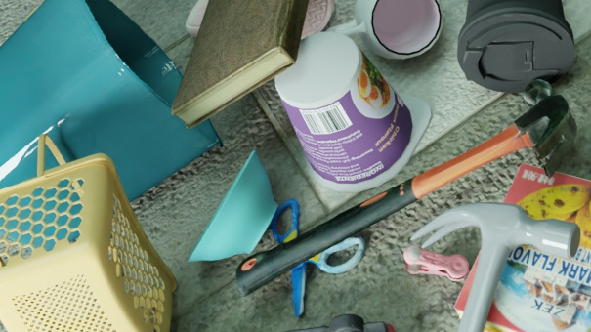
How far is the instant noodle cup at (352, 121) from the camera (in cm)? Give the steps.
Opposite edges: (285, 69), (401, 169)
Real size ≈ 14.4 cm
Size in pixels = √((401 − 285)² + (169 − 69)²) = 153 px
Focal length ≈ 900 px
Depth = focal length × real size / size in pixels = 900 × 14.4 / 153 = 84.7 cm
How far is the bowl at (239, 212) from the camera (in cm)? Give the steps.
Opposite edges: (256, 150), (191, 261)
Real size ≈ 12.0 cm
Size in pixels = √((256 − 191)² + (261 − 150)²) = 129 px
Depth = focal length × real size / size in pixels = 900 × 12.0 / 129 = 83.7 cm
